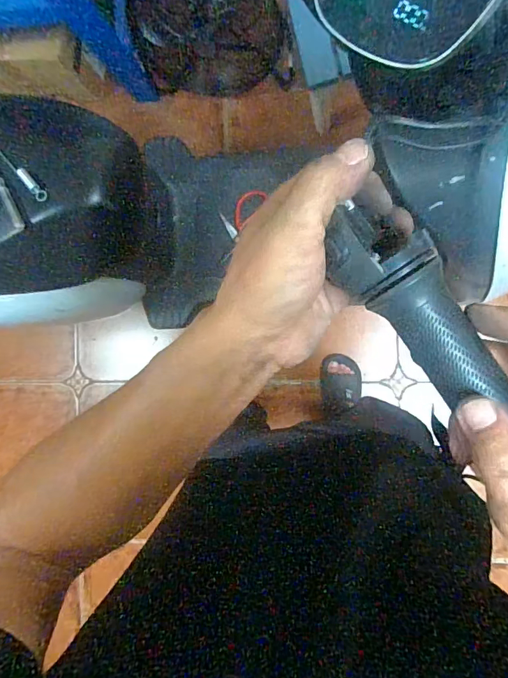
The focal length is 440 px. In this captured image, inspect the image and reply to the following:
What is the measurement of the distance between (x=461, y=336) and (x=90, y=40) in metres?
1.374

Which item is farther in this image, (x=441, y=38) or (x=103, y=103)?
(x=103, y=103)

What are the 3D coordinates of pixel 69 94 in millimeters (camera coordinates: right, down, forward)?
(-538, -717, 1291)

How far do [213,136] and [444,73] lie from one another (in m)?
1.117

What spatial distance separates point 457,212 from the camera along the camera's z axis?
41.0 centimetres

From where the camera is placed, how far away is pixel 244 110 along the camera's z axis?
4.095 feet

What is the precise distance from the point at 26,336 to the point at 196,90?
3.081 ft

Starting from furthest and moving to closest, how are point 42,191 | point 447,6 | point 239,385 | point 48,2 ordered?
1. point 48,2
2. point 42,191
3. point 447,6
4. point 239,385

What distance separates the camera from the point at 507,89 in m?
0.341

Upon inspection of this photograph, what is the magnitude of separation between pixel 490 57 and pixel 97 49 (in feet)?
3.986

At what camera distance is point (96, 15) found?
115.1 cm

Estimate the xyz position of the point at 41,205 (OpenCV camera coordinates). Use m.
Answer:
(-0.307, -0.193, 0.645)

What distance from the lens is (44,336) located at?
148.4 cm

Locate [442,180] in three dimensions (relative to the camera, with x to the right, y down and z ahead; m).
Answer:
(0.179, -0.150, 0.406)

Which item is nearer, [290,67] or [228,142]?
[290,67]

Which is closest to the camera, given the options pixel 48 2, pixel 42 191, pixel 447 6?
pixel 447 6

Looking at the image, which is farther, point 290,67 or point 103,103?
point 103,103

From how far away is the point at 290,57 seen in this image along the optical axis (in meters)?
1.119

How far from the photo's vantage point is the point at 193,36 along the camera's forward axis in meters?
1.150

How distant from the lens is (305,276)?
0.674ft

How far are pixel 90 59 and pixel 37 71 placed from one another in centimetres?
15.0

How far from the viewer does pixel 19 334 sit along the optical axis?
1.472 meters

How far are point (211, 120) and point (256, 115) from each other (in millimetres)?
166
